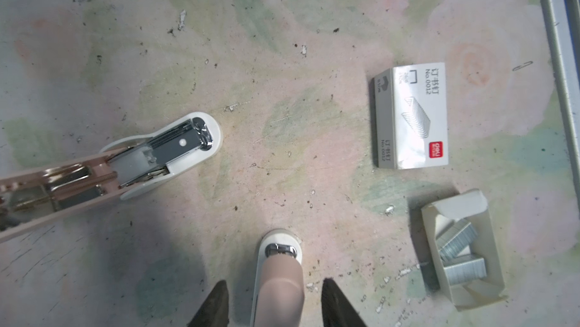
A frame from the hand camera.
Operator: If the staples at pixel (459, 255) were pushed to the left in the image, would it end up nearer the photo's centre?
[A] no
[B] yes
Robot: [B]
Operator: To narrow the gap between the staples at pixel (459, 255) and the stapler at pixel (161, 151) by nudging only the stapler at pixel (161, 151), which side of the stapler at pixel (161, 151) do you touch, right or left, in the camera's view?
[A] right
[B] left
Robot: [B]
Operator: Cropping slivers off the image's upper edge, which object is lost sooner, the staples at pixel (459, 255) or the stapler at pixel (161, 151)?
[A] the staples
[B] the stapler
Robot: [B]
